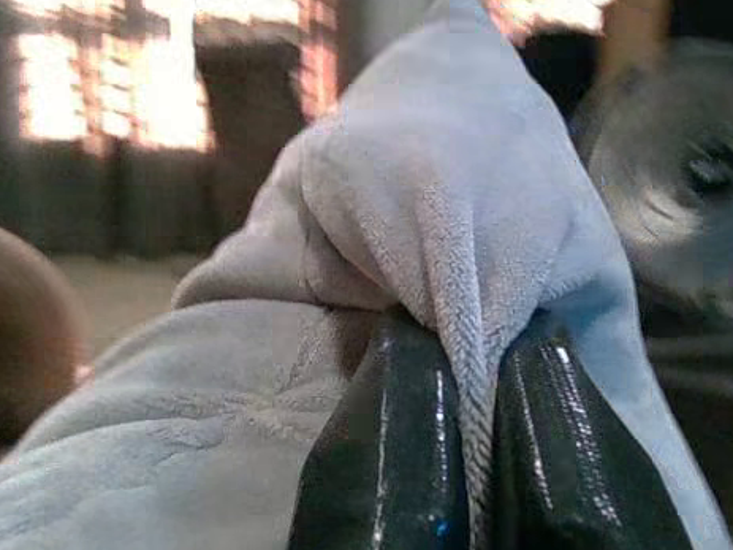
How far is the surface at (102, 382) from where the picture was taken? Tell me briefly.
Depth: 4.6 inches.
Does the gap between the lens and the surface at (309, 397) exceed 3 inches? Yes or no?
Yes
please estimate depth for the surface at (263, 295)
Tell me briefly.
Around 5.1 inches.
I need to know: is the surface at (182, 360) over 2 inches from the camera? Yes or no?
Yes
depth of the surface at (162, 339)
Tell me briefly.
Roughly 4.8 inches from the viewpoint.
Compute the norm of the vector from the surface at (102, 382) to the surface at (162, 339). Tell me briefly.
Roughly 0.5 inches in a straight line.
